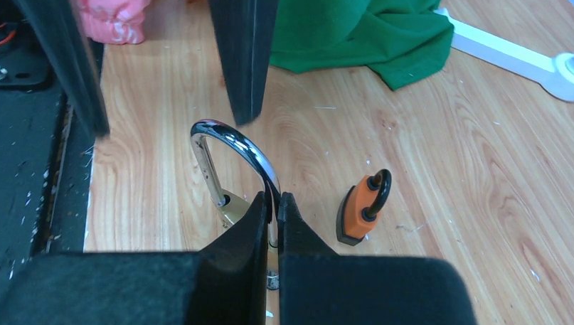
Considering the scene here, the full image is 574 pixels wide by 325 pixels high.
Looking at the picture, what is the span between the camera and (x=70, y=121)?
26.9cm

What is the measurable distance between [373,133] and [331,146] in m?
0.050

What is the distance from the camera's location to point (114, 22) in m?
0.291

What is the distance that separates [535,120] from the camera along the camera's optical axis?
0.354 meters

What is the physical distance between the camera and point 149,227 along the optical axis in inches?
9.04

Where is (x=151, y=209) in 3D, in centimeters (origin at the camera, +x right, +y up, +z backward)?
(-10.5, -3.6, -23.7)

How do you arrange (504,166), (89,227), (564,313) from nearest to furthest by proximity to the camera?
1. (89,227)
2. (564,313)
3. (504,166)

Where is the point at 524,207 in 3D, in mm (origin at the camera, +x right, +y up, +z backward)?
(230, -43, -291)

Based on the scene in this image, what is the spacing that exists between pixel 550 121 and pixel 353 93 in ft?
0.807

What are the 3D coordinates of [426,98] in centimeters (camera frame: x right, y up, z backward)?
(15.8, 7.2, -34.3)

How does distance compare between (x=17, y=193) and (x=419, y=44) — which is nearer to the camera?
(x=17, y=193)

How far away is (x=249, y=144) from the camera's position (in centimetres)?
11.2

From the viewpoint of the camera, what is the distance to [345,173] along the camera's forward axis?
10.98 inches

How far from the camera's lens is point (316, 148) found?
0.287 metres

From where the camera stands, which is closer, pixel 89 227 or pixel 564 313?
pixel 89 227

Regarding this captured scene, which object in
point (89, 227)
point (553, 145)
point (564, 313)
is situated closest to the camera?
point (89, 227)

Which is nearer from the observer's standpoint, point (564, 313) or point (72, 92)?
point (72, 92)

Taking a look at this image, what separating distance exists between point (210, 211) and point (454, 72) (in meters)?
0.333

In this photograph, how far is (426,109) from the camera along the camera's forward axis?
0.335 metres

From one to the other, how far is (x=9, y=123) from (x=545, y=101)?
56.5 cm

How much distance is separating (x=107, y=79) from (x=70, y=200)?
120 millimetres

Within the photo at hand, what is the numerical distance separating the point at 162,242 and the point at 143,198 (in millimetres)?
39

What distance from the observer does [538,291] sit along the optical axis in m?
0.252
